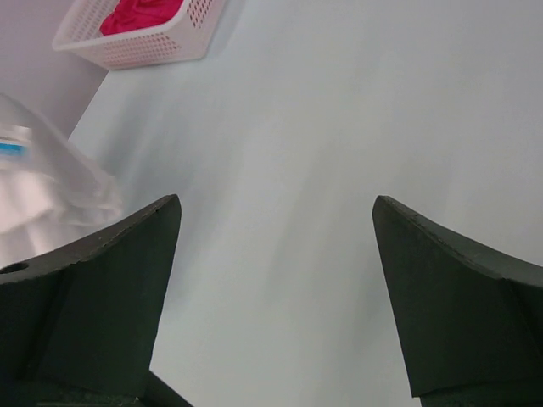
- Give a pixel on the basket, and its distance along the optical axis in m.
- (157, 45), 0.59 m
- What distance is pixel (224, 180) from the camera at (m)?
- 0.51 m
